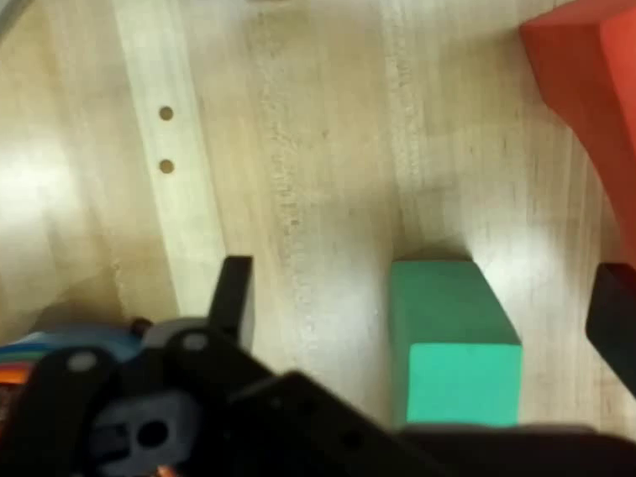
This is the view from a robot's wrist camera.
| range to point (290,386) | 0.094m |
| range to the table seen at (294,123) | 0.254m |
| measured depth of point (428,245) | 0.269m |
